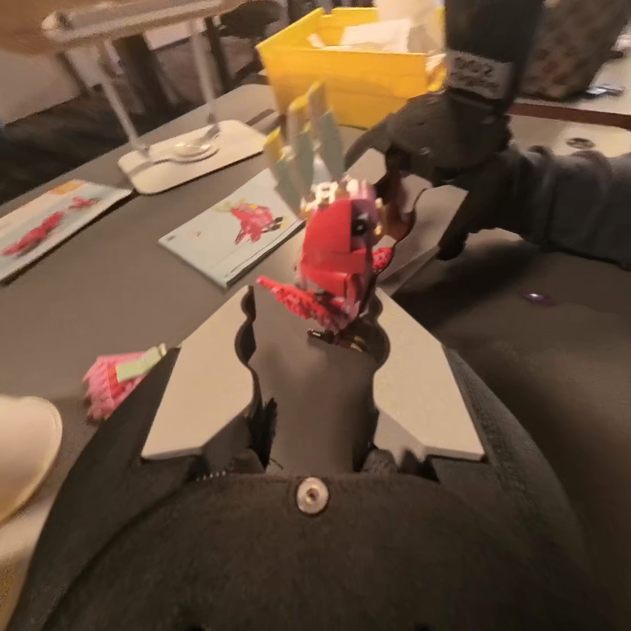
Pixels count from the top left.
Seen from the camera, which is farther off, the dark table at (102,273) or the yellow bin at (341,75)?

The yellow bin, by depth.

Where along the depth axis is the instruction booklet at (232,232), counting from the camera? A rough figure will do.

About 32 cm from the camera.

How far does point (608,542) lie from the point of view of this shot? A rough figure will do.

Close to 14 cm.

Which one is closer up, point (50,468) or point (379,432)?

Point (379,432) is closer.

